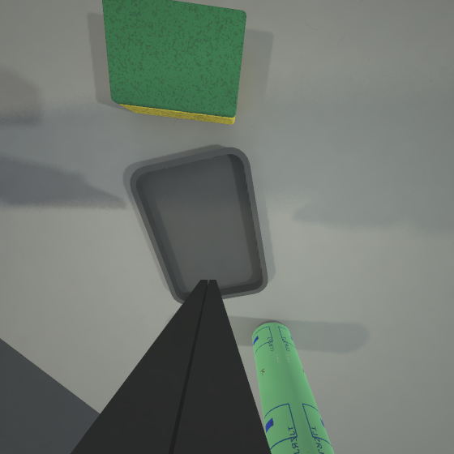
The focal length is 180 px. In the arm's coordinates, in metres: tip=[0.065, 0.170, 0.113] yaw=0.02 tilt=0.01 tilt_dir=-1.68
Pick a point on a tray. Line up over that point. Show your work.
Tray: pixel (203, 222)
Where the gripper would land: (218, 223)
Error right in the picture ≈ -0.016 m
Error up in the picture ≈ 0.000 m
Picture right, in the arm's axes = (cos(yaw), sin(yaw)) = (cos(0.02), sin(0.02)) = (1.000, 0.020)
Picture up, in the arm's axes = (-sin(yaw), cos(yaw)) = (-0.020, 1.000)
Move = error right × picture right + error up × picture up = -0.016 × (1.000, 0.020) + 0.000 × (-0.020, 1.000) = (-0.016, 0.000) m
Goal = tip + move = (0.065, 0.170) + (-0.016, 0.000) = (0.049, 0.170) m
Length of the move = √((-0.016)² + 0.000²) = 0.016 m
Lined up already (within 0.02 m)? 0.016 < 0.02, so yes
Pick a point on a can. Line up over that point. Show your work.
Can: pixel (286, 395)
Where the gripper would land: (218, 223)
Error right in the picture ≈ 0.064 m
Error up in the picture ≈ -0.141 m
Picture right, in the arm's axes = (cos(yaw), sin(yaw)) = (cos(0.02), sin(0.02)) = (1.000, 0.020)
Picture up, in the arm's axes = (-sin(yaw), cos(yaw)) = (-0.020, 1.000)
Move = error right × picture right + error up × picture up = 0.064 × (1.000, 0.020) + (-0.141) × (-0.020, 1.000) = (0.067, -0.140) m
Goal = tip + move = (0.065, 0.170) + (0.067, -0.140) = (0.132, 0.030) m
Length of the move = √(0.067² + (-0.140)²) = 0.155 m
Lined up already (within 0.02 m)? 0.155 ≥ 0.02, so no
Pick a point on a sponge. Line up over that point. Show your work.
Sponge: pixel (174, 57)
Where the gripper would land: (218, 223)
Error right in the picture ≈ -0.025 m
Error up in the picture ≈ 0.131 m
Picture right, in the arm's axes = (cos(yaw), sin(yaw)) = (cos(0.02), sin(0.02)) = (1.000, 0.020)
Picture up, in the arm's axes = (-sin(yaw), cos(yaw)) = (-0.020, 1.000)
Move = error right × picture right + error up × picture up = -0.025 × (1.000, 0.020) + 0.131 × (-0.020, 1.000) = (-0.028, 0.131) m
Goal = tip + move = (0.065, 0.170) + (-0.028, 0.131) = (0.037, 0.301) m
Length of the move = √((-0.028)² + 0.131²) = 0.134 m
Lined up already (within 0.02 m)? 0.134 ≥ 0.02, so no
